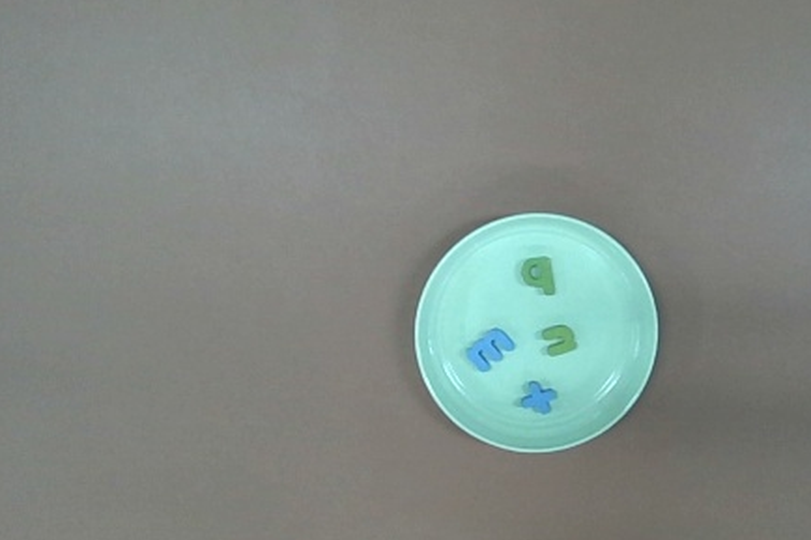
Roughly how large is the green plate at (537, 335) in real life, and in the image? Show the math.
Actual size ≈ 20.0 cm
Edge pixels: (415, 332), (656, 332)
Apparent size = 656 - 415 = 241 px
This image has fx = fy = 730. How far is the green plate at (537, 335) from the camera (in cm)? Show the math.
Depth = focal length · actual size / apparent size = 730 · 20.0 / 241 = 60.6 cm
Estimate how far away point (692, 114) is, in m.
0.60
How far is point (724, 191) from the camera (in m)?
0.61
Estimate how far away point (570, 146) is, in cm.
59.8
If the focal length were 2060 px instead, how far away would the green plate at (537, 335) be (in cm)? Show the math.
Depth = focal length · actual size / apparent size = 2060 · 20.0 / 241 = 171.0 cm
